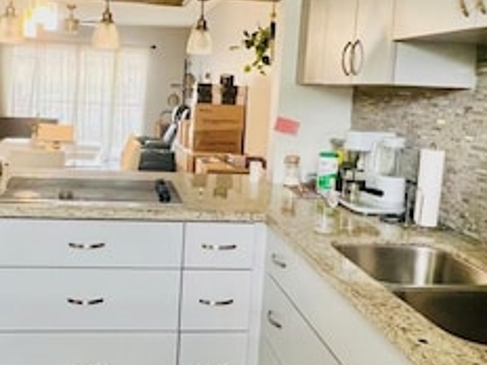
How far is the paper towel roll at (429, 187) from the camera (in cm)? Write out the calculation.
Edges: (433, 148), (424, 228)
True size ≈ 28.0 cm
Size in the image = √((433 − 424)² + (228 − 148)²) = 81 px
Focal length ≈ 540 px
Depth = focal length × true size ÷ size in the image = 540 × 28.0 ÷ 81 = 186.7 cm
